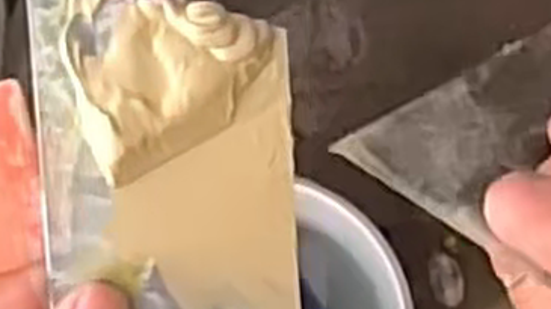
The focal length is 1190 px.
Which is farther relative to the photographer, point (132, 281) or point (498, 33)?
point (498, 33)

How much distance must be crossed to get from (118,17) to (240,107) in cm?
4.5

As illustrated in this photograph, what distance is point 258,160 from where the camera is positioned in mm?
360

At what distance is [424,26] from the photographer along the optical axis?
5.597 ft

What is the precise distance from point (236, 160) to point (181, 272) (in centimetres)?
3.7

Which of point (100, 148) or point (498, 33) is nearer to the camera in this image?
point (100, 148)

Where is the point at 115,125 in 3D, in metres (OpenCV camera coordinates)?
(-0.046, -0.008, 0.340)

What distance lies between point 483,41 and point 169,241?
54.62 inches

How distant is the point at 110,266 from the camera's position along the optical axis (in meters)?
0.35

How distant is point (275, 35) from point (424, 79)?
1343 mm

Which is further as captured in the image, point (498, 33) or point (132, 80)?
point (498, 33)

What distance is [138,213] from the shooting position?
0.35m

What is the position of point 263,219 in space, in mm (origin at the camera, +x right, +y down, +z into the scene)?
(-4, 20, 364)

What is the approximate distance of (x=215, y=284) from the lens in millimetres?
361

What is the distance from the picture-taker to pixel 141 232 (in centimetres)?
35.3

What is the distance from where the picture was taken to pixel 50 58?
339 mm

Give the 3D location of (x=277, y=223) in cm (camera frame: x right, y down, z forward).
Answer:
(0.0, 2.1, 36.5)

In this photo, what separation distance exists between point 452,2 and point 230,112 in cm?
139.2

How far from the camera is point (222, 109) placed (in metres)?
0.35

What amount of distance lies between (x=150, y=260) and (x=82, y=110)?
49mm

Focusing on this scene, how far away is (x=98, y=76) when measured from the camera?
1.122ft
